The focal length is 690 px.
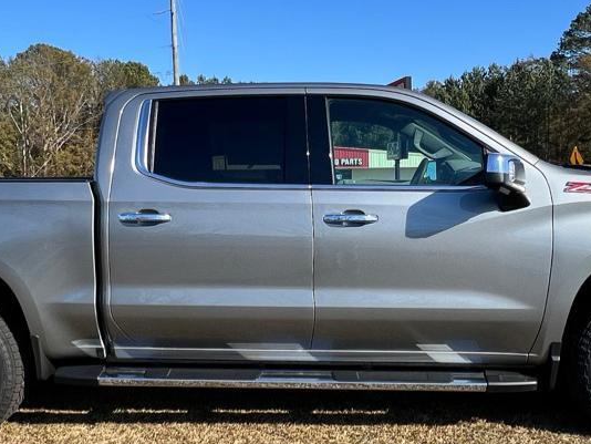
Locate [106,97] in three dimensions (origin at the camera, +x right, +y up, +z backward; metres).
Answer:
(-1.10, 0.72, -4.03)

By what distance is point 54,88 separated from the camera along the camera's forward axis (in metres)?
47.3

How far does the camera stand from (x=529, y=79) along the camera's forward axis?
190 ft

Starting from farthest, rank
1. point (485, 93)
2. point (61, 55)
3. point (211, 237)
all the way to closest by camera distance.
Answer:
point (485, 93), point (61, 55), point (211, 237)

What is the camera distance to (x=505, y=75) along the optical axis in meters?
62.2

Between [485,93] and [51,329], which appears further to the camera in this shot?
[485,93]

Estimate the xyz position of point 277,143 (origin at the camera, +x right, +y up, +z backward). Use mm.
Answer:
(-99, 425, -3732)

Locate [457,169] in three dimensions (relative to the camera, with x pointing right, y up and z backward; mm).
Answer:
(857, 274, -3640)

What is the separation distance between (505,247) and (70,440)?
2.53 meters

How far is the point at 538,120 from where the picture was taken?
57205 mm

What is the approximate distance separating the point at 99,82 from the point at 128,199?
1932 inches

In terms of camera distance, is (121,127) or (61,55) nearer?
(121,127)

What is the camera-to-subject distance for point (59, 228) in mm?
3606

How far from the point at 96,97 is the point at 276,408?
4815cm

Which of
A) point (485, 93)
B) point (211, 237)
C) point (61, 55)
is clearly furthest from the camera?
point (485, 93)

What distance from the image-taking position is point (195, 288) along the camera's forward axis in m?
3.59

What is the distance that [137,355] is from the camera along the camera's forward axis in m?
3.74

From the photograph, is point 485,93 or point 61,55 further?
point 485,93

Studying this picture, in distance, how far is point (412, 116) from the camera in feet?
12.2

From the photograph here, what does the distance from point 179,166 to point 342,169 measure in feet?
2.88

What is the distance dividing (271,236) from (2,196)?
1.46m

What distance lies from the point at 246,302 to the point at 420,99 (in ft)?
4.70

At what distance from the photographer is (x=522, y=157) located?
3.60 m
